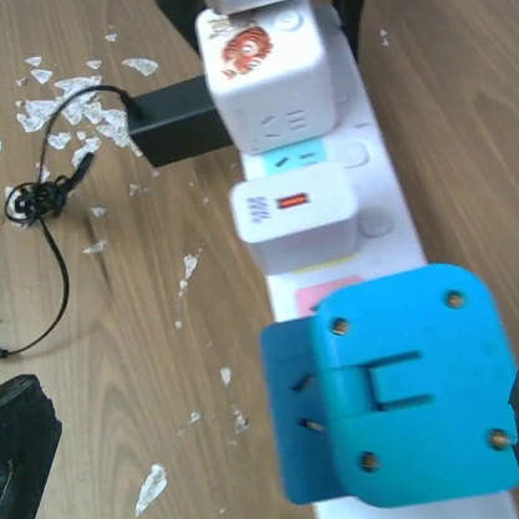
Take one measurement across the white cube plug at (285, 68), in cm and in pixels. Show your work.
Actual size: about 5.8 cm
Edge pixels: (208, 88), (328, 58)
Size in pixels = sqrt((328 - 208)^2 + (88 - 58)^2) = 124 px
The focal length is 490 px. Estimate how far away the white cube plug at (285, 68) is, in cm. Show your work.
Depth = focal length * actual size / size in pixels = 490 * 5.8 / 124 = 22.9 cm
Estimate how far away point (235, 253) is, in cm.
28.4
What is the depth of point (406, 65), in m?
0.337
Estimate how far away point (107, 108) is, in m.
0.334
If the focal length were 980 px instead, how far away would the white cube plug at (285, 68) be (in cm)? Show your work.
Depth = focal length * actual size / size in pixels = 980 * 5.8 / 124 = 45.8 cm
